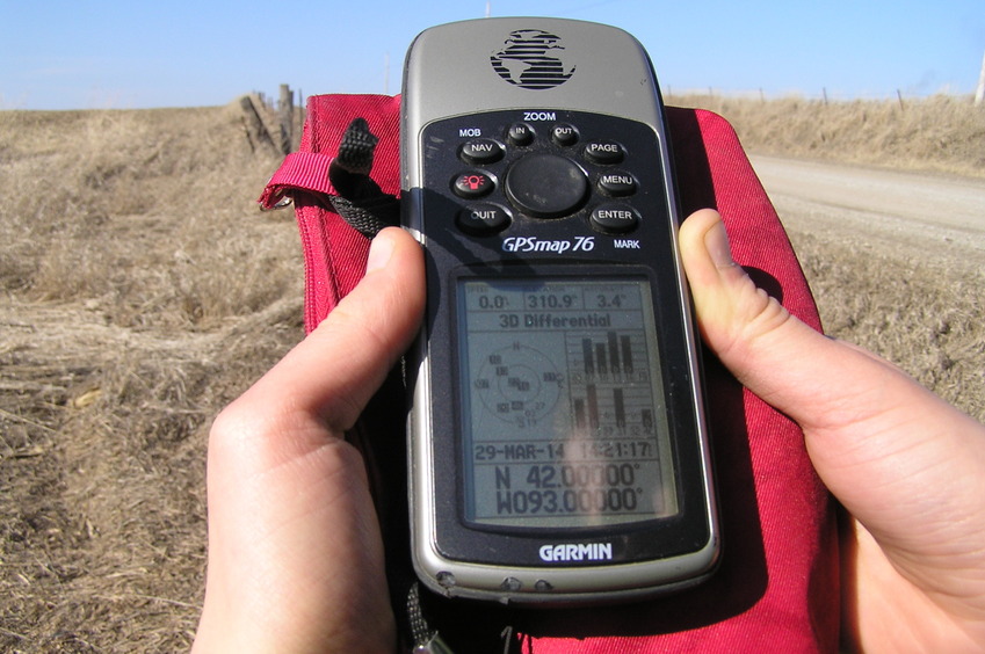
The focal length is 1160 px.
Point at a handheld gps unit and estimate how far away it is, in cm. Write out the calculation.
Location: (550, 324)
Edge pixels: (522, 17), (578, 602)
Span in the image = sqrt((578 - 522)^2 + (602 - 17)^2) = 588 px
True span: about 14.7 cm
Depth = focal length * true span / span in the image = 1160 * 14.7 / 588 = 29.0 cm
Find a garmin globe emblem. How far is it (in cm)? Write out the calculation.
Location: (533, 60)
Edge pixels: (490, 57), (573, 67)
Span in the image = sqrt((573 - 490)^2 + (67 - 57)^2) = 84 px
True span: about 2.3 cm
Depth = focal length * true span / span in the image = 1160 * 2.3 / 84 = 31.8 cm
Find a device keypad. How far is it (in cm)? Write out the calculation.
Location: (544, 172)
Edge pixels: (431, 165), (658, 179)
Span in the image = sqrt((658 - 431)^2 + (179 - 165)^2) = 227 px
True span: about 5.9 cm
Depth = focal length * true span / span in the image = 1160 * 5.9 / 227 = 30.1 cm
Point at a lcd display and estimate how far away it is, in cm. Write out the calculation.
Location: (563, 402)
Edge pixels: (540, 280), (586, 525)
Span in the image = sqrt((586 - 540)^2 + (525 - 280)^2) = 249 px
True span: about 6.1 cm
Depth = focal length * true span / span in the image = 1160 * 6.1 / 249 = 28.4 cm
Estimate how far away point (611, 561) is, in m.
0.265
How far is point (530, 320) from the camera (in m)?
0.291
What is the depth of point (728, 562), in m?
0.276
